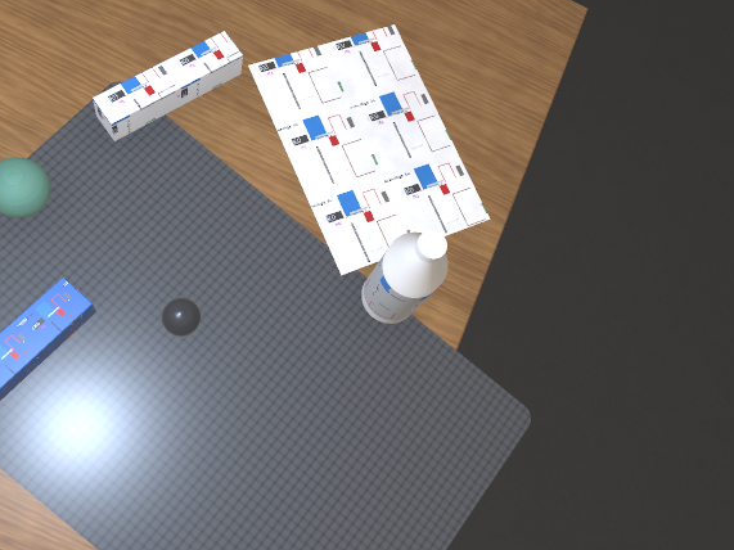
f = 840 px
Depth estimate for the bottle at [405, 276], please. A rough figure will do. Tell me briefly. That's 0.86 metres.
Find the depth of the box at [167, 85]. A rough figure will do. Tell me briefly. Looks like 0.98 metres.
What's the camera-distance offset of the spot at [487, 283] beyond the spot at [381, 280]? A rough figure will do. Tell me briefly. The spot at [487, 283] is farther by 1.00 metres.
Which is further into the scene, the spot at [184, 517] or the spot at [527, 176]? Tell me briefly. The more distant is the spot at [527, 176].
